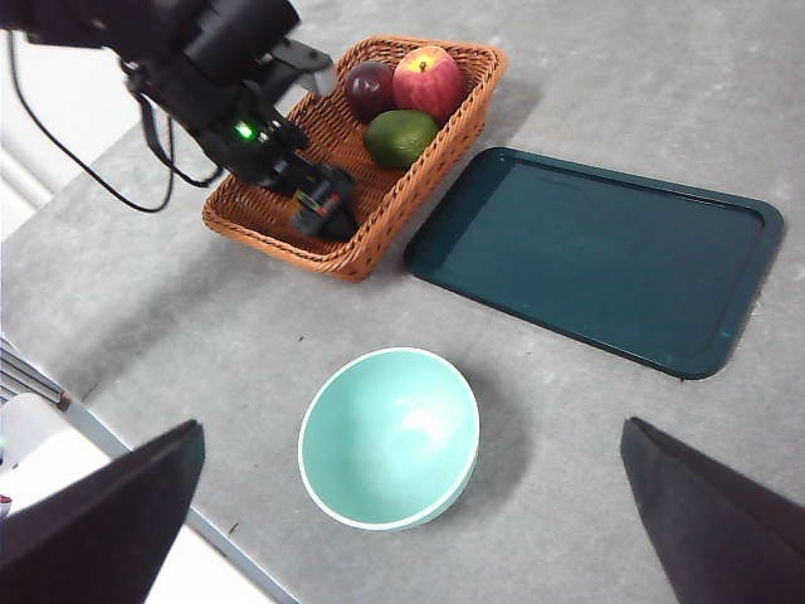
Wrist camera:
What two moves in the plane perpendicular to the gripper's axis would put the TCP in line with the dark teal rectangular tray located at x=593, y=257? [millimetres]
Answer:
The gripper should go 143 mm to the right and 59 mm down.
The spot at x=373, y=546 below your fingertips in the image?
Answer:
Yes.
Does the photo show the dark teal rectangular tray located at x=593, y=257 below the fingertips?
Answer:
No.
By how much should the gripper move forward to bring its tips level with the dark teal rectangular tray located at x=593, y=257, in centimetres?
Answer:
32.9 cm ahead.
